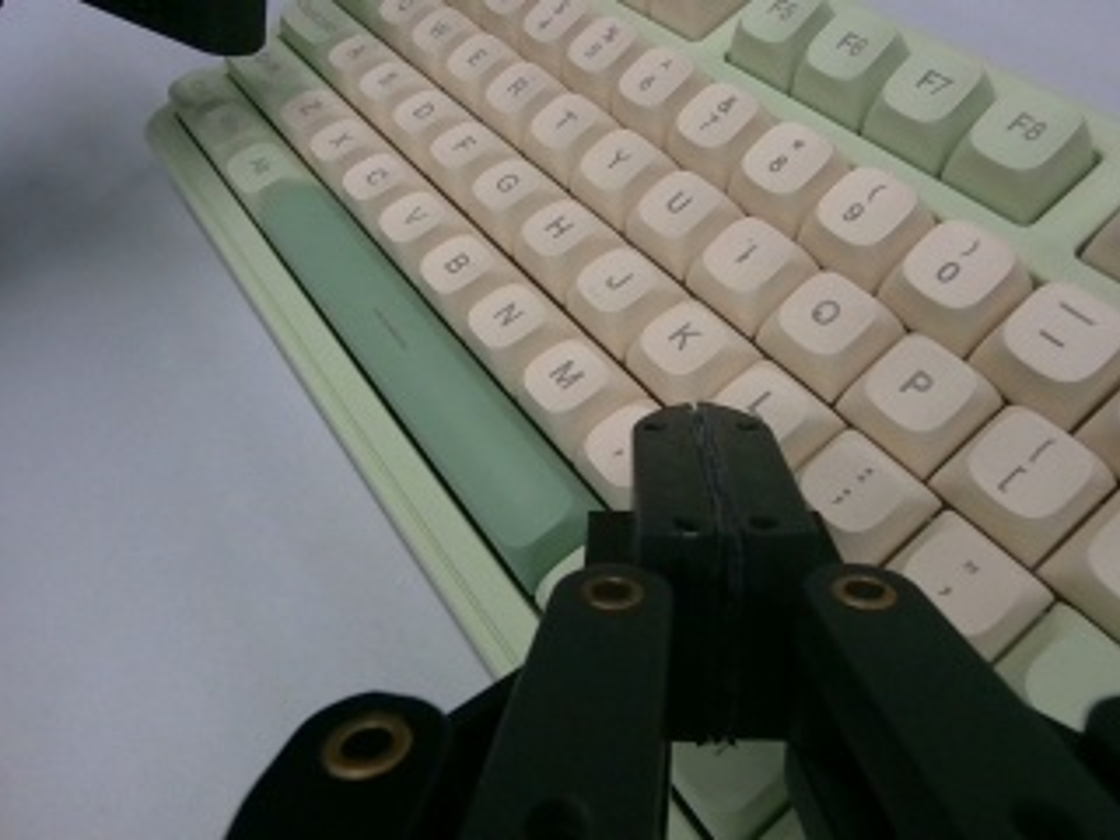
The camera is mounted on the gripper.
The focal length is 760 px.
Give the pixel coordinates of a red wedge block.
There isn't a red wedge block in this view.

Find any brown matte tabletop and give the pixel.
No brown matte tabletop in view, so I can't say.

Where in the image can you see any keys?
(866, 397)

